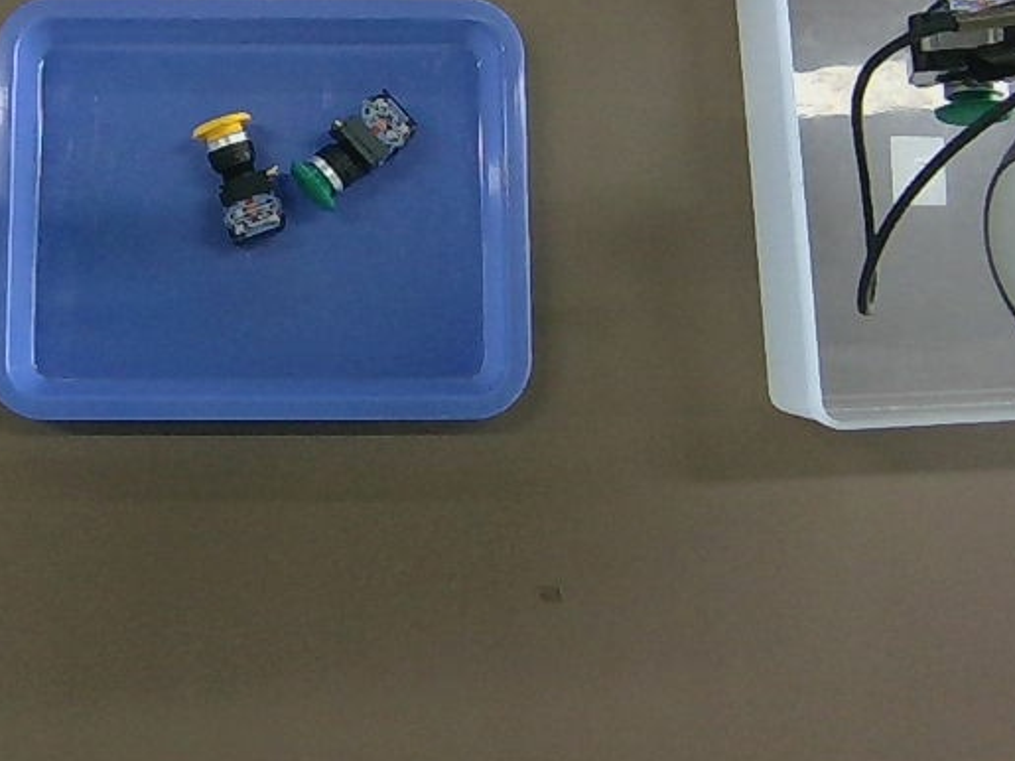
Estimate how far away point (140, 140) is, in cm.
88.6
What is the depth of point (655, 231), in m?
0.884
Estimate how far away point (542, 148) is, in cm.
88.1
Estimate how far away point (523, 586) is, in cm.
85.2
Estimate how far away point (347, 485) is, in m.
0.859
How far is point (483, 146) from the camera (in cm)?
87.7
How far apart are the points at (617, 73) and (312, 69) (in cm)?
20.3
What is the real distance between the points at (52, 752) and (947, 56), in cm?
64.3
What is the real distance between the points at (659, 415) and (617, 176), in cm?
15.7
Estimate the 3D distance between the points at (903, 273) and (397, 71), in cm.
35.4
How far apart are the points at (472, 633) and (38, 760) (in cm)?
27.9
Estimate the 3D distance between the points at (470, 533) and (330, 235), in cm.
20.9
